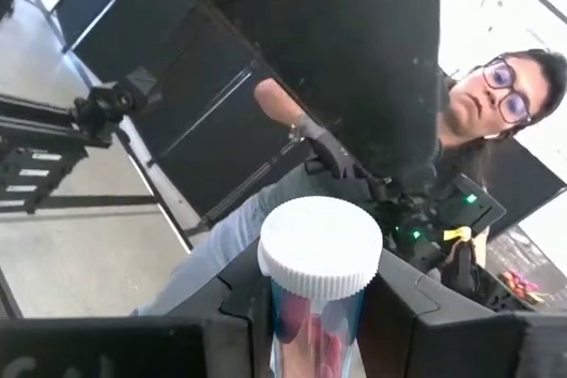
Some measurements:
Query: Measure the width of the cap @ x=320, y=247 from the image. Give it in cm. Answer in JSON.
Result: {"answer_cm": 2.5}
Query: the depth at the cap @ x=320, y=247 in cm? Answer in JSON.
Result: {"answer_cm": 7.2}
